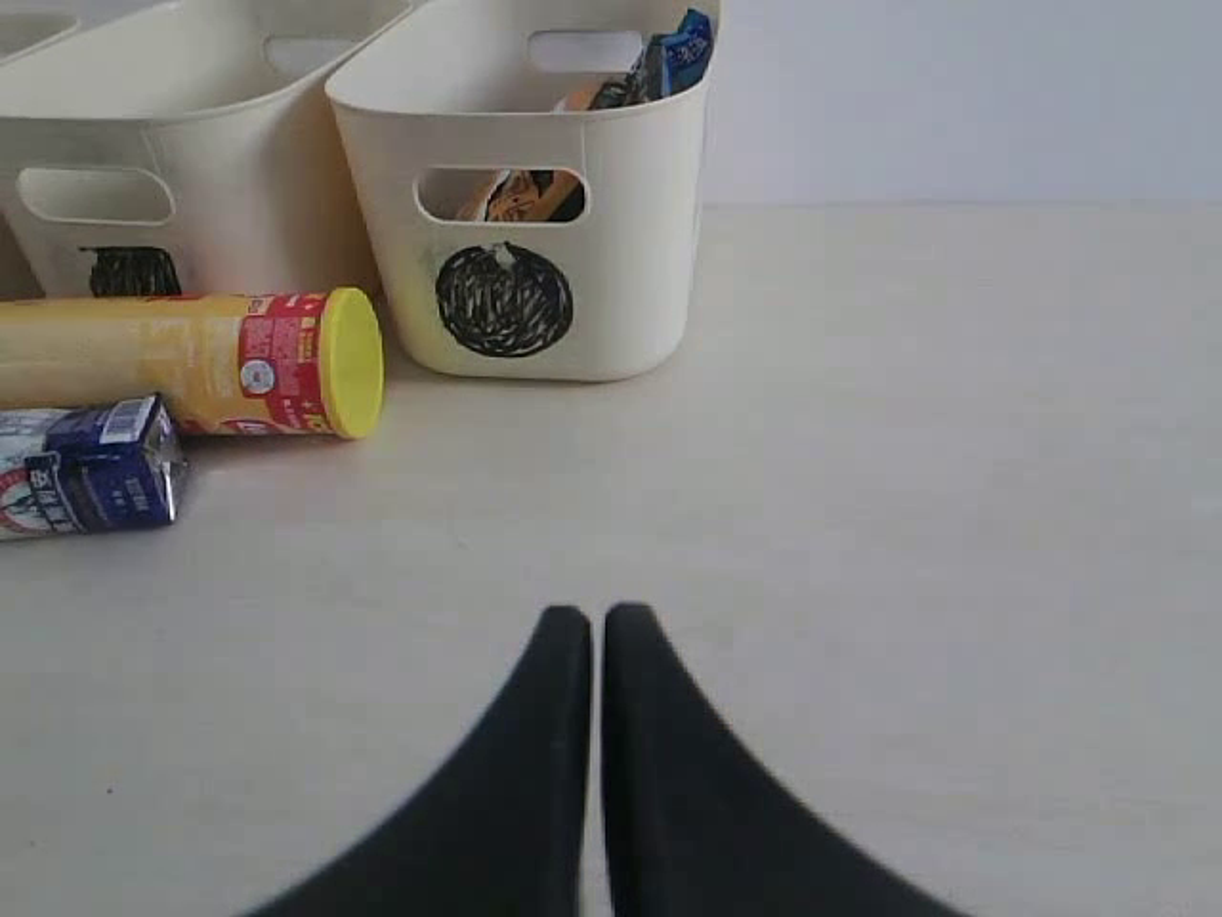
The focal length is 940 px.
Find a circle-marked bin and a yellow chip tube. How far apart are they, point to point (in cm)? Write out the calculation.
Circle-marked bin: pixel (575, 287), depth ≈ 44.7 cm
Yellow chip tube: pixel (193, 365), depth ≈ 42.1 cm
Offset in the image plane ≈ 17.3 cm
Depth offset = 44.7 − 42.1 = 2.6 cm
Distance = √(offset in the image plane² + depth offset²) = √(17.3² + 2.6²) = 17.5 cm
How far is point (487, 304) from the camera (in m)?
0.460
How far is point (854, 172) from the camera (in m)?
0.646
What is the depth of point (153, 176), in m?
0.429
